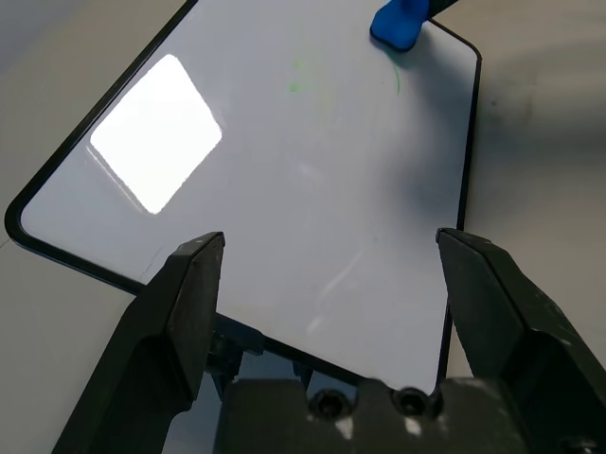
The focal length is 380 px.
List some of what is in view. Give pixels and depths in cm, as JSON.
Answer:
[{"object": "eraser", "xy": [398, 20], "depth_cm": 26.9}]

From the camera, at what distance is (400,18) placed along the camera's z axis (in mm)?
269
